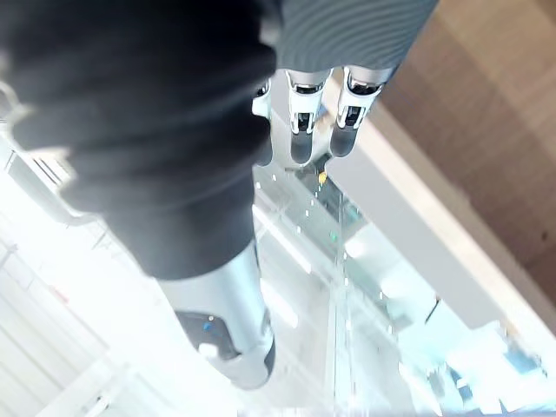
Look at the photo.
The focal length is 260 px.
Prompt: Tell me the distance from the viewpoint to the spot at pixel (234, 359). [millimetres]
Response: ~93 mm

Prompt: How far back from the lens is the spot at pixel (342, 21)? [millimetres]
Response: ~68 mm

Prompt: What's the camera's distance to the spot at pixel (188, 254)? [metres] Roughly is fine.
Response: ~0.06 m

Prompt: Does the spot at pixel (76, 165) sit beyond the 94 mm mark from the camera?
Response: No

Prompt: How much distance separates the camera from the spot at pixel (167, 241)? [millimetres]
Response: ~63 mm

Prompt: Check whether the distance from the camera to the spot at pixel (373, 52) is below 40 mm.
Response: No

